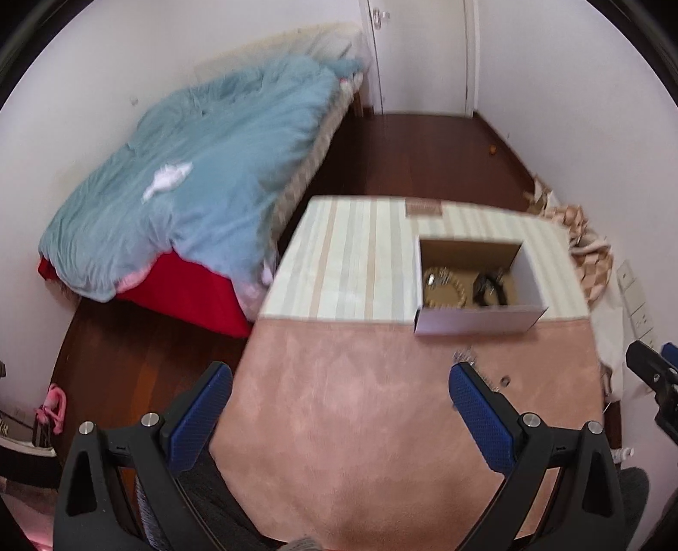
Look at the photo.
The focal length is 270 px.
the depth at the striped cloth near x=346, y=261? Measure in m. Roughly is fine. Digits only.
0.45
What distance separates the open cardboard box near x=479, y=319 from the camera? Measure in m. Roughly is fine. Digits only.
0.30
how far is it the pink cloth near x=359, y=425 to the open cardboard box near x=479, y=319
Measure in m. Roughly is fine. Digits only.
0.20
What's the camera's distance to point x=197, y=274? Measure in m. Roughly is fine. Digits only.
0.51
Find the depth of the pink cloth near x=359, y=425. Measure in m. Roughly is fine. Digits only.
0.28
